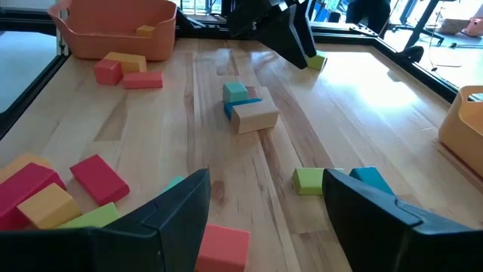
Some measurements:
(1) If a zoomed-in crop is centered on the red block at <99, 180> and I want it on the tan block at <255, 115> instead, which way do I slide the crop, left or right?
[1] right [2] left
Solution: [1] right
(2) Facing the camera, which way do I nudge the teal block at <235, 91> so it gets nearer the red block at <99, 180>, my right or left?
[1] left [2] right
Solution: [2] right
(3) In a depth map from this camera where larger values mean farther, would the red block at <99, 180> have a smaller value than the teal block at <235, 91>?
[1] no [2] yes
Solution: [2] yes
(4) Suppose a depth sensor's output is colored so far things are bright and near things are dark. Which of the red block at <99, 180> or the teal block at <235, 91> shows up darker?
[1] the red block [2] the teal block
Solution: [1] the red block
